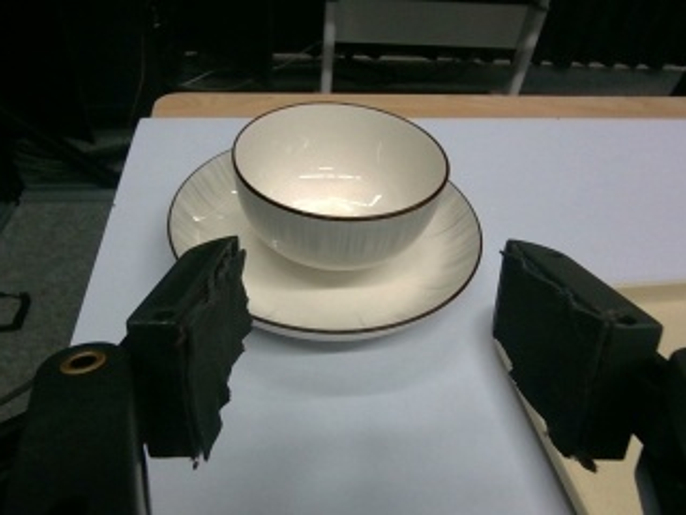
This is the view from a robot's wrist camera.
depth at point [303, 290]: 0.260 m
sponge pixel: not in view
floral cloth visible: no
camera depth of point [547, 31]: 2.128 m
line length the bowl at [339, 181] to point [408, 76]: 1.894 m
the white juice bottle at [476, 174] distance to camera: not in the image
